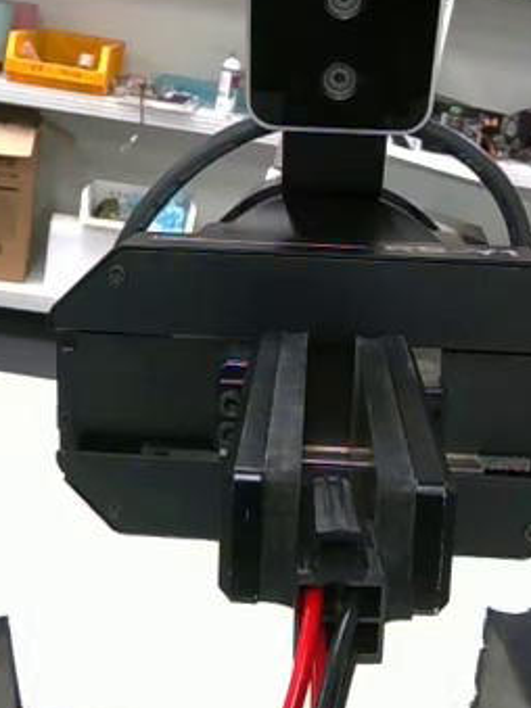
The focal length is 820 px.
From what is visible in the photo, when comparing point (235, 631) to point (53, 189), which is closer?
point (235, 631)

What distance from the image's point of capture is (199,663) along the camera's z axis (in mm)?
598

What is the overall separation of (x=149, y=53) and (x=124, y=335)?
8.011 feet

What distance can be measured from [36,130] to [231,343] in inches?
92.74

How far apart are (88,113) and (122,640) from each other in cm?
189.5

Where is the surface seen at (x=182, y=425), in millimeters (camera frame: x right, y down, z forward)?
(-17, 14, 173)

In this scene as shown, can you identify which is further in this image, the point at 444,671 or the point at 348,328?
the point at 444,671

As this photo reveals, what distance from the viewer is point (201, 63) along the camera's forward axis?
241.5 centimetres

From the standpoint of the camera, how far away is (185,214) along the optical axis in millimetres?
2374

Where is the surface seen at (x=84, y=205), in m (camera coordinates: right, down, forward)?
(-0.524, -0.434, 2.350)

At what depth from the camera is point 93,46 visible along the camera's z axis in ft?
7.623

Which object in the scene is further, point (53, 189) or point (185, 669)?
point (53, 189)

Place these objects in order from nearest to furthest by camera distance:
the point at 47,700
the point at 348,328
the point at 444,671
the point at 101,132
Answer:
the point at 348,328 → the point at 47,700 → the point at 444,671 → the point at 101,132

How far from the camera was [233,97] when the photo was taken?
2285mm

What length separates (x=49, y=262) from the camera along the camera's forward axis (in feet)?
7.854

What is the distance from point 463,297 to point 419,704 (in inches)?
19.87

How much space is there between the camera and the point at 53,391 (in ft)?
3.037

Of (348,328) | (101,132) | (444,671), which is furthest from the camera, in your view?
(101,132)

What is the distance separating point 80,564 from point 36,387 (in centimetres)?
30.8

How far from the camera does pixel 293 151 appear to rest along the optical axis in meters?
0.224

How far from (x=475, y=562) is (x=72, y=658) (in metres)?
0.382

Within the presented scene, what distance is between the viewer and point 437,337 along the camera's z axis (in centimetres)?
16.8

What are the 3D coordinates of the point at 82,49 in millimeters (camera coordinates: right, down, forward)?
(-536, -897, 2323)
